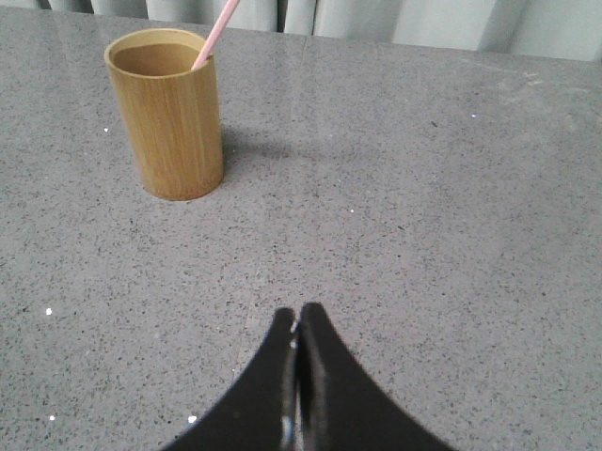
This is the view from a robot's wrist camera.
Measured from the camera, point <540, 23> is 668 mm away.
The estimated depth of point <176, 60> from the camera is 399 mm.
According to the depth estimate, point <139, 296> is 361 mm from the camera.
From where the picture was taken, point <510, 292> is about 381 mm away.
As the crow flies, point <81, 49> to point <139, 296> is 404 mm.
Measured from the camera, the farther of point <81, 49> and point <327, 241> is point <81, 49>.
